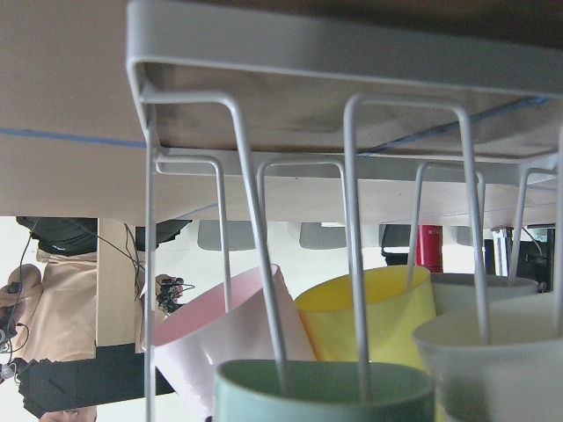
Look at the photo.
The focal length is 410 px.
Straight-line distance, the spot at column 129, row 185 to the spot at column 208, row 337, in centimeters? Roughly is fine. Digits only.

19

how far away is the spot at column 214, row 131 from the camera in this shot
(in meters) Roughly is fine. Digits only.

0.19

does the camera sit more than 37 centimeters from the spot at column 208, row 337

No

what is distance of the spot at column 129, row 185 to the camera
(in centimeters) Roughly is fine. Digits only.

32

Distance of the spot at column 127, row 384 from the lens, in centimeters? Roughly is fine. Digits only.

113

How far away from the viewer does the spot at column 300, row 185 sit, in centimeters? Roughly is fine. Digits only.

34

